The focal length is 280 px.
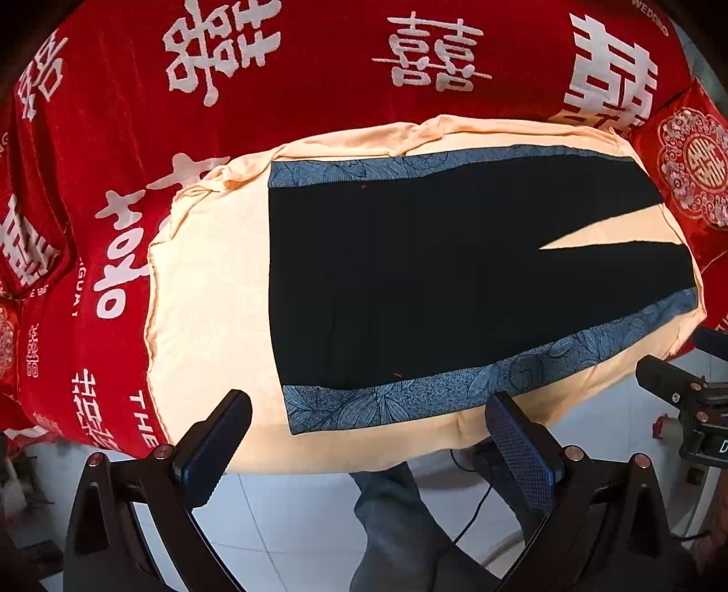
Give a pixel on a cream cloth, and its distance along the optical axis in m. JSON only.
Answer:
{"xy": [209, 283], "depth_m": 0.397}

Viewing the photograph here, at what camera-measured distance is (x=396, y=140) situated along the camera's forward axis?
448mm

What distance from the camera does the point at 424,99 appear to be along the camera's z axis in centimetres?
40.4

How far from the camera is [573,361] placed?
0.326m

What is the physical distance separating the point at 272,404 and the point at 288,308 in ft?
0.454

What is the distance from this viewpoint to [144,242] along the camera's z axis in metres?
0.439

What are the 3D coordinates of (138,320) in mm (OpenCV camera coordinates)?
(-429, 22, 391)

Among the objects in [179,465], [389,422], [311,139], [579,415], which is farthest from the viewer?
[579,415]

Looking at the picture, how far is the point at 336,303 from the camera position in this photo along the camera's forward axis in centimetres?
34.7

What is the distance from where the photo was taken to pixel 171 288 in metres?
0.397

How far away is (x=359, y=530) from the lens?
0.758 meters

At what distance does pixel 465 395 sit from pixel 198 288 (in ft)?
1.398

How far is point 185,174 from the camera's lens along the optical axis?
42.4 cm

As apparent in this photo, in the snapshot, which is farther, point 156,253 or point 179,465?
point 156,253

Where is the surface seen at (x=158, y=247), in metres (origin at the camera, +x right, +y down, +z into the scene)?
(-0.404, -0.117, 0.417)

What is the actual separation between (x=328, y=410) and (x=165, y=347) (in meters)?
0.300

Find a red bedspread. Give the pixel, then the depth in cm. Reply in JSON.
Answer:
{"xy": [273, 91], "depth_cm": 34.2}

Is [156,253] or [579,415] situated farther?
[579,415]

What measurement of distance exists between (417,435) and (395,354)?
0.408 feet
